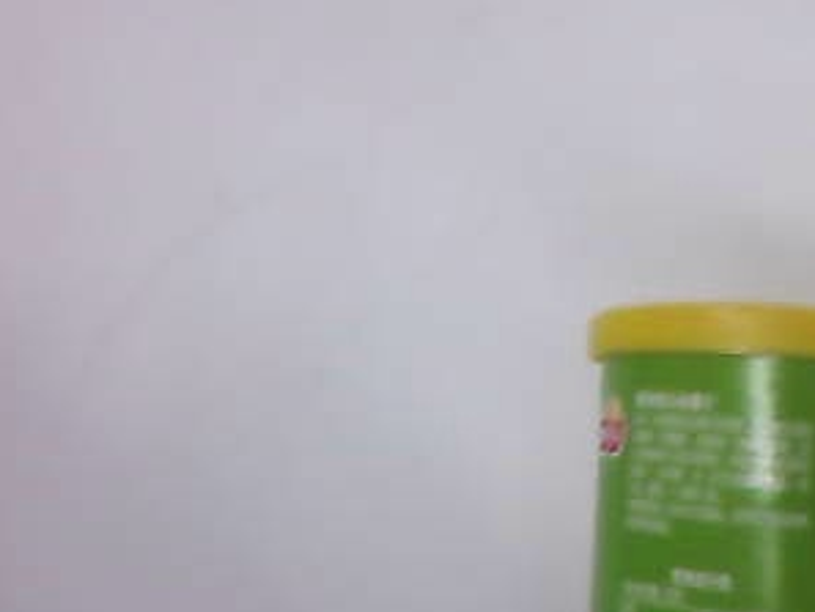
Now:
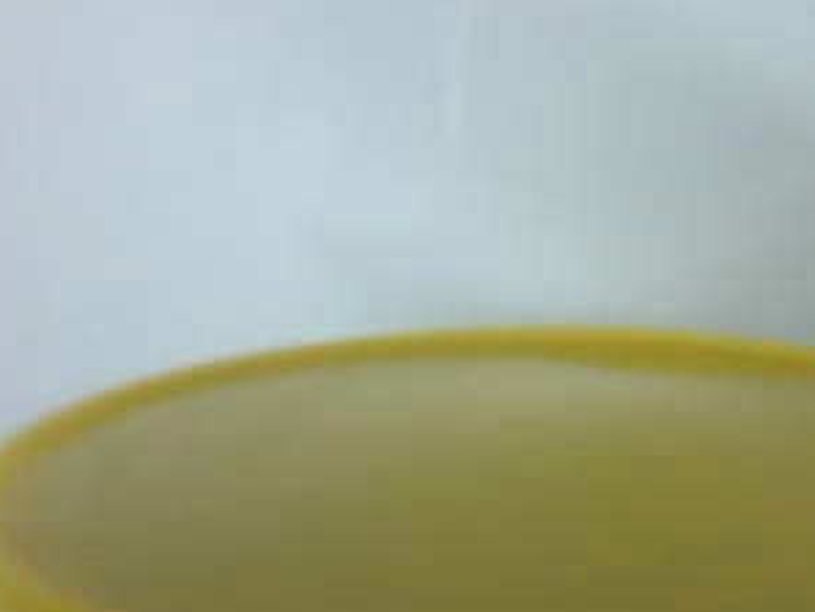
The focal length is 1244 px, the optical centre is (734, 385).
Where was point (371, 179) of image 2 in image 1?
[732, 233]
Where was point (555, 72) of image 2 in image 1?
out of view
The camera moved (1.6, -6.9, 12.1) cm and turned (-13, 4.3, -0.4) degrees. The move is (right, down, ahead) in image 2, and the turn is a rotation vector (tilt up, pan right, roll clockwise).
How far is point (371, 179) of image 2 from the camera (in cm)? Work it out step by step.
In image 1: (732, 233)
Lens distortion: small
Corrected for the turn = (732, 233) rotated by (13, -4.3, 0.4) degrees = (637, -68)
Parallax in x = 637 - 371 = 266 px
Pixels from centre = 637 - 734 = -97 px
Depth = (focal length × move right - pixels from centre × move ahead) / parallax = (1244 × 1.6 - (-97) × 12.1) / 266 = (1990.4 - (-1173.7)) / 266 = 3164.1 / 266 = 11.9 cm
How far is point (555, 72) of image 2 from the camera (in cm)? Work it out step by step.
In image 1: out of view, so can't triangulate
Depth by eye ≈ 11.9 cm
